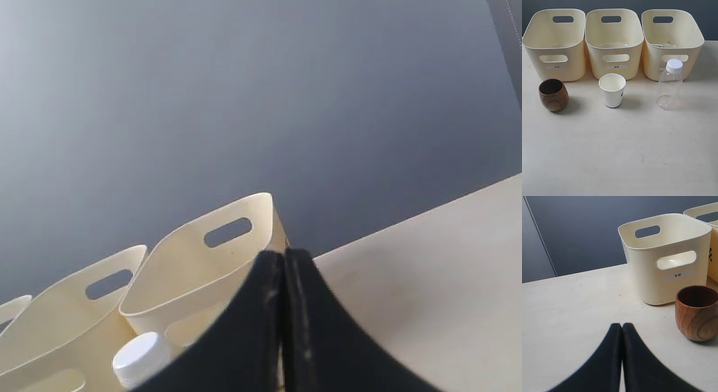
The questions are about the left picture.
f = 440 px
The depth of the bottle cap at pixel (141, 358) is 0.330 m.
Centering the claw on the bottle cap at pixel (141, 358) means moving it 0.104 m to the left and 0.179 m down.
